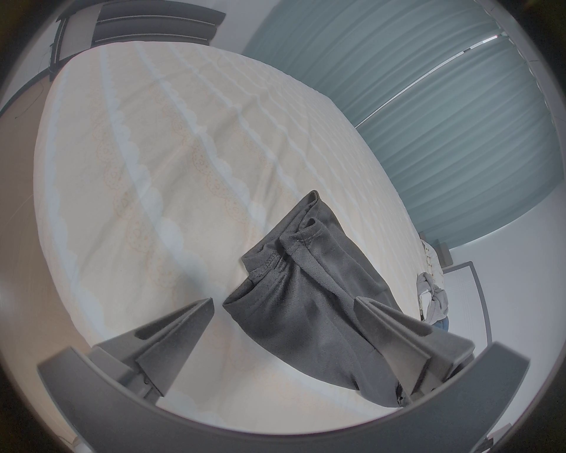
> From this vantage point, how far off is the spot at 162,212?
9.3 cm.
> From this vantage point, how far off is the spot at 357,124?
115.3 cm.
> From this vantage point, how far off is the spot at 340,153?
38.8 cm.
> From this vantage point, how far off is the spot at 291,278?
13.4 cm.
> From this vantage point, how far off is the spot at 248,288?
11.4 cm.
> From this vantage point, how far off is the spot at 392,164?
115.5 cm.
